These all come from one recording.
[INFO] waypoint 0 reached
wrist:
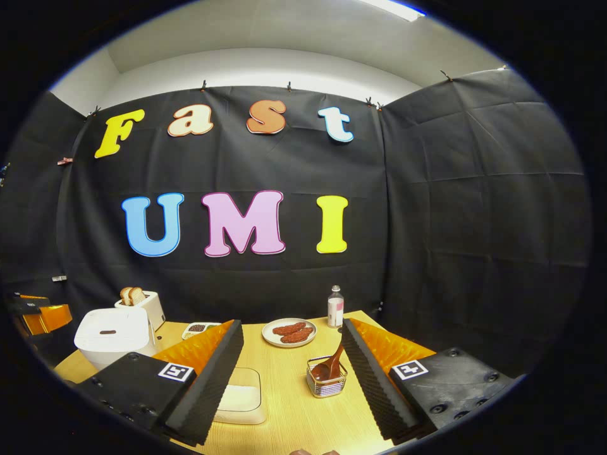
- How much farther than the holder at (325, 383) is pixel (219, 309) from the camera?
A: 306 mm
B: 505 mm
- B
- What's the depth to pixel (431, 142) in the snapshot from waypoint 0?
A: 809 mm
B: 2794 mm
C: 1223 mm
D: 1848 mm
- A
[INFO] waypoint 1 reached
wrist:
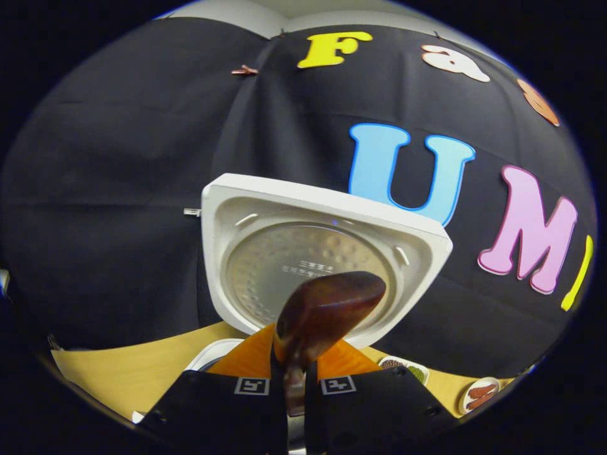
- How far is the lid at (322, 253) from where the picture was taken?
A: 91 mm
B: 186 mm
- B
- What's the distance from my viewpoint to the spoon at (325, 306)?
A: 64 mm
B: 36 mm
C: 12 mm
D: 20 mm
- A
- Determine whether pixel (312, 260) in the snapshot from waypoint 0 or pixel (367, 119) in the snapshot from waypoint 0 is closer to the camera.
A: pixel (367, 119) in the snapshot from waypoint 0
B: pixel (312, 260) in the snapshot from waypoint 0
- B
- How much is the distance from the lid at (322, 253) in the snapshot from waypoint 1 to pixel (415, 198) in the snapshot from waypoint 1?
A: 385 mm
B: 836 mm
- A
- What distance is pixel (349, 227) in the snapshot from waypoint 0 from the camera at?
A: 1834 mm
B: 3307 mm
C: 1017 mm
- C
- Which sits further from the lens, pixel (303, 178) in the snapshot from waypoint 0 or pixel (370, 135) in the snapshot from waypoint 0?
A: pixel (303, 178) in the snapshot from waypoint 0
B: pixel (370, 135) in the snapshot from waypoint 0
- B
